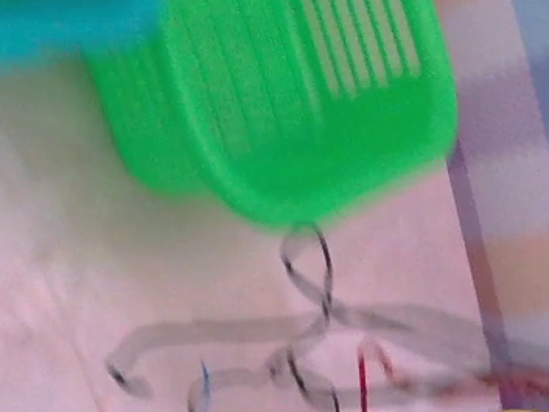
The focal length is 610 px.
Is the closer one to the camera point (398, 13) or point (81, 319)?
point (81, 319)

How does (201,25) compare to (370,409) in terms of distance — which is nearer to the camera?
(201,25)

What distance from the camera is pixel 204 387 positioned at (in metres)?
0.347

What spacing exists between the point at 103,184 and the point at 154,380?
0.109 m

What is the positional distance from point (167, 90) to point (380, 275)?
0.313 meters

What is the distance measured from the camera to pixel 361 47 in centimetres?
45.7

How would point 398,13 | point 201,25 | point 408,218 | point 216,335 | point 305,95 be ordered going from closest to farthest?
point 216,335 → point 201,25 → point 398,13 → point 305,95 → point 408,218

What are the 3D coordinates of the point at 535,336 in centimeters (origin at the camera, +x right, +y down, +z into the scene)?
(27.9, 14.1, 68.5)

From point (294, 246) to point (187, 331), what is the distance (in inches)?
4.59

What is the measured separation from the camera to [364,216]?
0.511 meters

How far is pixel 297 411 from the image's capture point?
1.323ft

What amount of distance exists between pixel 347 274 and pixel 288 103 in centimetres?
13.7

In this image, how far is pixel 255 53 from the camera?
17.13 inches

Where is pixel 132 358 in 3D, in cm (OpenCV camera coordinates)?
(-7.5, 8.0, 31.4)

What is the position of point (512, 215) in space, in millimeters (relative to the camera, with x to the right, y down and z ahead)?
(255, 10, 690)

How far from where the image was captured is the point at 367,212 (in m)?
0.514

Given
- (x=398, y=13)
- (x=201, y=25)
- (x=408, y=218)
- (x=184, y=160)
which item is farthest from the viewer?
(x=408, y=218)

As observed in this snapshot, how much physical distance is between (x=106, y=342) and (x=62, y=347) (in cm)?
2.5

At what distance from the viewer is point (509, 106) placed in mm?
681

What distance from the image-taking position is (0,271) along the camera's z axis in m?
0.269

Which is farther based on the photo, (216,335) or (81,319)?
(216,335)

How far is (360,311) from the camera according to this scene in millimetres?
479

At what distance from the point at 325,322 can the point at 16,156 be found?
25.0cm
